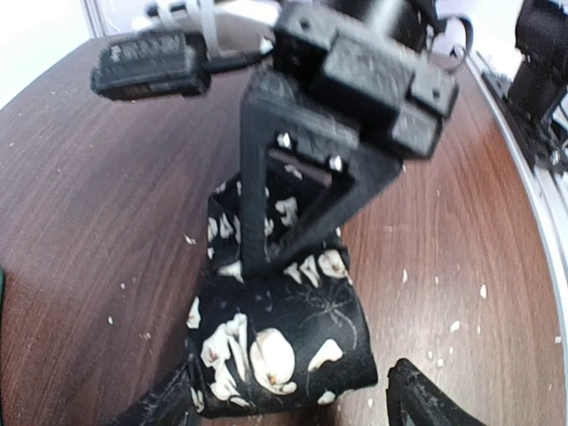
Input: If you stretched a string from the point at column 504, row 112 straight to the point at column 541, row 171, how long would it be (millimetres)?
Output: 91 mm
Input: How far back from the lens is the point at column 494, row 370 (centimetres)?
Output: 12.3 cm
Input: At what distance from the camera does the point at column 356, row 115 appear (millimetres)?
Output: 97 mm
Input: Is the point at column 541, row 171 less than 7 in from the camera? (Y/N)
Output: N
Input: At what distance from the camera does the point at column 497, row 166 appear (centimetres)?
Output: 21.8 cm
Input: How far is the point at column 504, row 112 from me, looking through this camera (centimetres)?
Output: 26.7 cm
